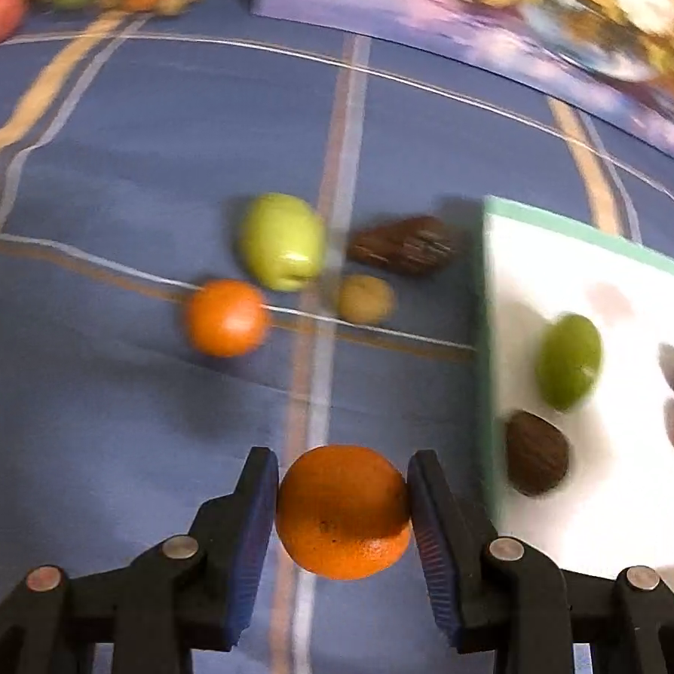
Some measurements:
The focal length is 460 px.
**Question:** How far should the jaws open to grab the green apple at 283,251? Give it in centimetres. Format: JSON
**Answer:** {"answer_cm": 4.3}

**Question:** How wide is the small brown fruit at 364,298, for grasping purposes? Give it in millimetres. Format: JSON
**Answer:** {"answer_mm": 28}

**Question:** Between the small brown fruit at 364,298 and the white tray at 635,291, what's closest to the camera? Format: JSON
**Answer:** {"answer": "small brown fruit"}

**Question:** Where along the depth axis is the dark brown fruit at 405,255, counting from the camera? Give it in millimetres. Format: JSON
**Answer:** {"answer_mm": 232}

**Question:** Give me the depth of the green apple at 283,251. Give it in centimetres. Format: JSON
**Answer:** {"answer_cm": 20.5}

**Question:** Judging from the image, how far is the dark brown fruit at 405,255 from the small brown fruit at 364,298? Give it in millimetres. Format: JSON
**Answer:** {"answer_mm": 36}

